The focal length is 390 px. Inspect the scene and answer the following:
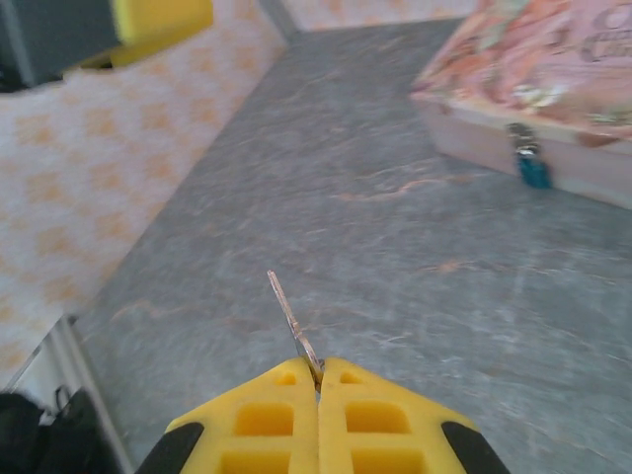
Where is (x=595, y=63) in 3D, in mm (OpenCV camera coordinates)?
(204, -126, 283)

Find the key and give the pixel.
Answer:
(289,317)

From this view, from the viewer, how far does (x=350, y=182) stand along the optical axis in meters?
0.48

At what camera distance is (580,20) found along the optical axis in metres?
0.31

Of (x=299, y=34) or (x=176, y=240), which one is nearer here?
(x=176, y=240)

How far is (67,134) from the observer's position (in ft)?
2.07

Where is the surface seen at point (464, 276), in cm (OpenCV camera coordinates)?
(12.9, 3.9, 34.4)

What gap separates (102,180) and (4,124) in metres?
0.15

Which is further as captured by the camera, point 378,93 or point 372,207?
point 378,93

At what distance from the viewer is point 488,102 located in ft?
1.04

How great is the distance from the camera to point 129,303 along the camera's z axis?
61.1cm

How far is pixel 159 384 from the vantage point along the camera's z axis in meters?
0.48

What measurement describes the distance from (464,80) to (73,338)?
0.70 metres

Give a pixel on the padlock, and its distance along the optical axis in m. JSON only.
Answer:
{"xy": [533, 170], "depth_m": 0.326}

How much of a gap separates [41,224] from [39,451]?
0.38m

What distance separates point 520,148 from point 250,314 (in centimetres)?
33.1

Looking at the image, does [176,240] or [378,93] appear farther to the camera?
[176,240]

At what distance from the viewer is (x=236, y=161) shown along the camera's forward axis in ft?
2.15

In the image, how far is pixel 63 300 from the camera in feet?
2.30
